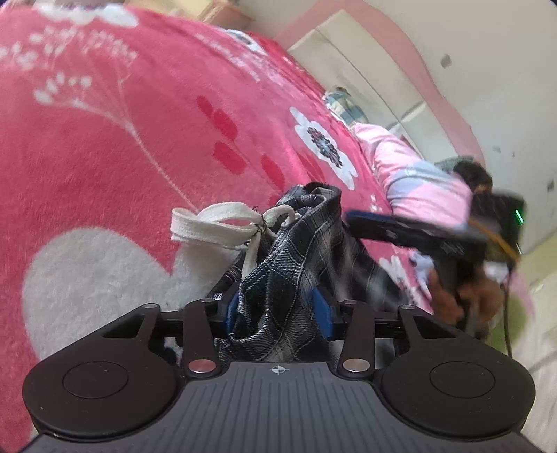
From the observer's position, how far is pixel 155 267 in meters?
0.14

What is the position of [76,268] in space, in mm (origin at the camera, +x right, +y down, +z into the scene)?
(-106, 21, 105)

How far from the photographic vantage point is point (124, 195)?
0.15 meters

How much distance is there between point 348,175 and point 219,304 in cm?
54.6

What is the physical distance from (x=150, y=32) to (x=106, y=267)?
1.249ft

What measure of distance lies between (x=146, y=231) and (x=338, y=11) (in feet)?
4.39

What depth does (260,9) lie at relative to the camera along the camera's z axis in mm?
1018

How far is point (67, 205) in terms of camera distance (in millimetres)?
113

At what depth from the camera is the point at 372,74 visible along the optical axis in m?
1.03

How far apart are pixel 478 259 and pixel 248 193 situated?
9.33 inches

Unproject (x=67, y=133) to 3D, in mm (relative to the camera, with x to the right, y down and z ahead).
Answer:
(-148, -66, 127)

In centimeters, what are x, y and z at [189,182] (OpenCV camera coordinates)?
(-7.5, -3.9, 20.7)

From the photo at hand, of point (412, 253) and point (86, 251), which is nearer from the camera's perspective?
point (86, 251)

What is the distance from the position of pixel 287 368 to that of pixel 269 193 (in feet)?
0.81

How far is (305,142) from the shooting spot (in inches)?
19.72

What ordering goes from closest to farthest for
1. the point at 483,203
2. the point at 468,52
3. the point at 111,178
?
the point at 111,178 → the point at 483,203 → the point at 468,52

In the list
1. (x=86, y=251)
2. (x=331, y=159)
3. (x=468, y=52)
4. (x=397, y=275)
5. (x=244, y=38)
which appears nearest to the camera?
(x=86, y=251)

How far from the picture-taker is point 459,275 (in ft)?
0.69

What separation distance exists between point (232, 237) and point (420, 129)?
1.31 meters

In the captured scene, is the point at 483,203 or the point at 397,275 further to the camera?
the point at 397,275

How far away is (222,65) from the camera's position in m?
0.41

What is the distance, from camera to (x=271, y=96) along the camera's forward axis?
20.04 inches

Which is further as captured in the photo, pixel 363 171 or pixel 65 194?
pixel 363 171
